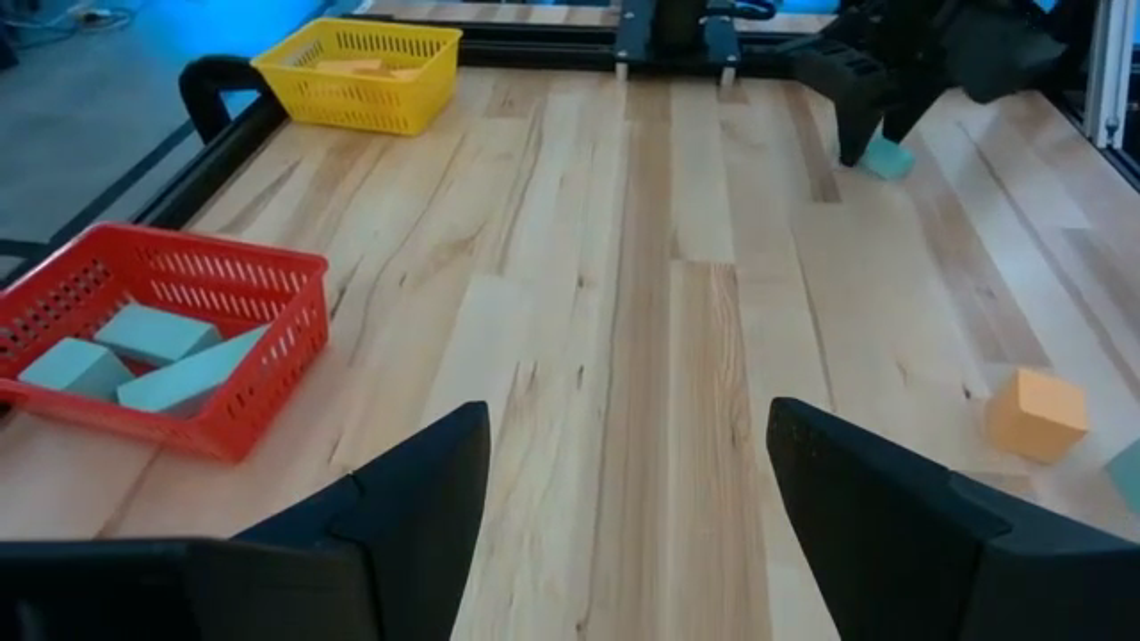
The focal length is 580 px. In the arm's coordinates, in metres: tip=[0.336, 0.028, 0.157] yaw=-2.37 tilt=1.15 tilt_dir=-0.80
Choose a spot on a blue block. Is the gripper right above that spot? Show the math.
Blue block: at (77, 367)
Where the gripper would land: below the picture
Offset right in the picture ≈ -0.263 m
Offset up in the picture ≈ 0.129 m
Picture right, in the arm's axes = (cos(yaw), sin(yaw)) = (cos(-2.37), sin(-2.37)) = (-0.717, -0.697)
Picture up, in the arm's axes = (-sin(yaw), cos(yaw)) = (0.697, -0.717)
Move = offset right · picture right + offset up · picture up = -0.263 · (-0.717, -0.697) + 0.129 · (0.697, -0.717) = (0.278, 0.091) m
Goal = tip + move = (0.336, 0.028) + (0.278, 0.091) = (0.614, 0.119) m
Length of the move = √(0.278² + 0.091²) = 0.293 m
Lined up (within 0.02 m)? 0.293 ≥ 0.02, so no
